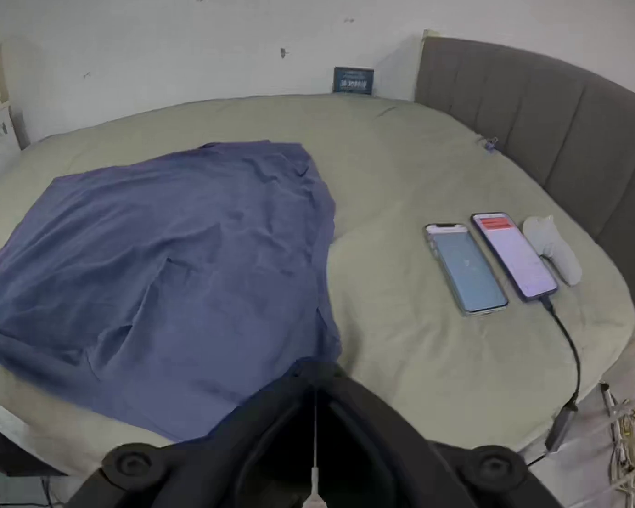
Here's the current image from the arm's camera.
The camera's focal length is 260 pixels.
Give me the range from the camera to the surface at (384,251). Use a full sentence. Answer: The surface at (384,251) is at a depth of 0.313 m.
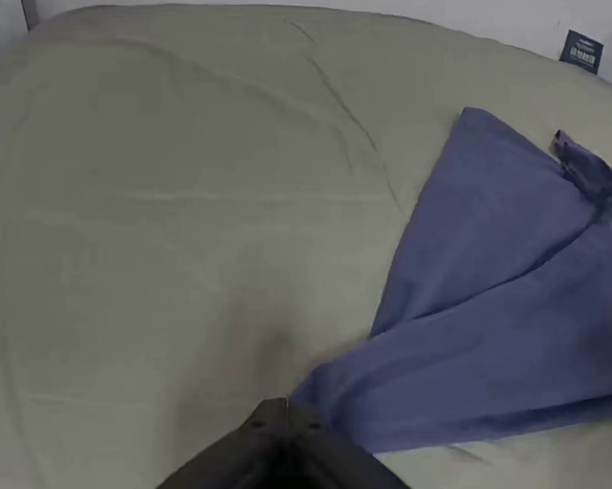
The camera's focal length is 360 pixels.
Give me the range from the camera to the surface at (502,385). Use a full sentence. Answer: The surface at (502,385) is at a depth of 0.205 m.
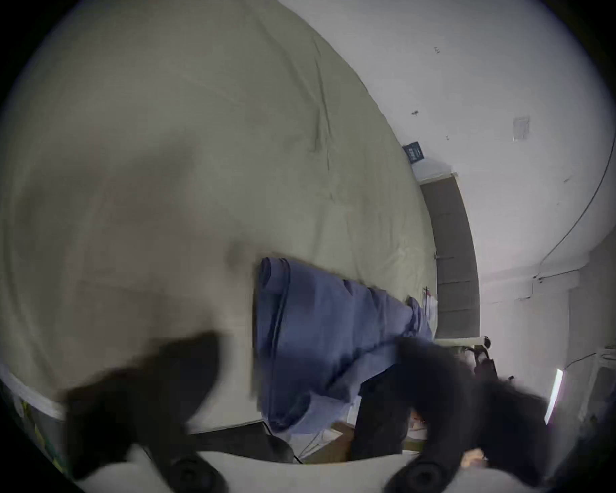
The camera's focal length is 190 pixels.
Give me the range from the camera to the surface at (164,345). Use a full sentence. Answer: The surface at (164,345) is at a depth of 0.078 m.
